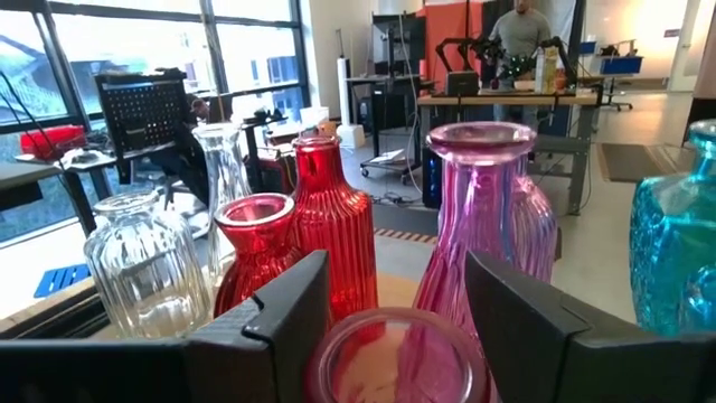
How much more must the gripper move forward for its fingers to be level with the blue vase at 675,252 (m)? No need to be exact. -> 0.05 m
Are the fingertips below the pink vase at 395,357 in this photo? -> no
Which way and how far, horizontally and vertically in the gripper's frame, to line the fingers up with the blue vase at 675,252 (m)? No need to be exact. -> right: 0.13 m, then down: 0.02 m
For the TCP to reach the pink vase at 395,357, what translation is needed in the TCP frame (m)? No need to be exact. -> left: 0.00 m, then down: 0.01 m, then back: 0.03 m
